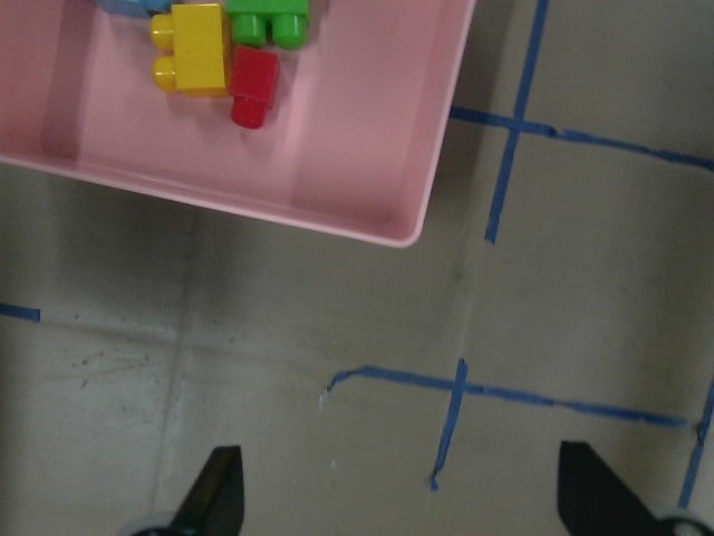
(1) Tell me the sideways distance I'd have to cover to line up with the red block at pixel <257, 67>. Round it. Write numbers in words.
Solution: Left by nine centimetres.
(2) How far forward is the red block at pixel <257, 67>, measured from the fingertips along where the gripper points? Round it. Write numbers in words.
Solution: Twenty-six centimetres.
